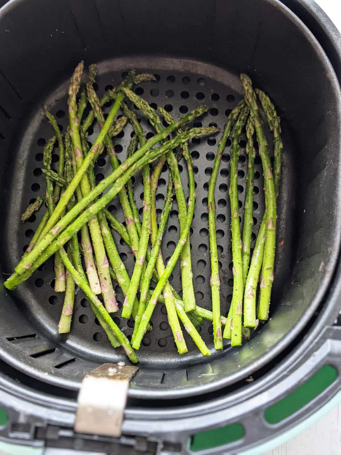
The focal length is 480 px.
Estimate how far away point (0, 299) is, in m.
0.361
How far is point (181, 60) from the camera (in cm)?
39.7
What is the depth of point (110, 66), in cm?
40.0
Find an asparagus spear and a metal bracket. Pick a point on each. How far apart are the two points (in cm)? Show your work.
Asparagus spear: pixel (85, 193), depth ≈ 36.9 cm
Metal bracket: pixel (103, 399), depth ≈ 27.7 cm
Gap in the image plane ≈ 12.7 cm
Depth gap = 36.9 - 27.7 = 9.2 cm
Total distance = √(gap in the image plane² + depth gap²) = √(12.7² + 9.2²) = 15.7 cm
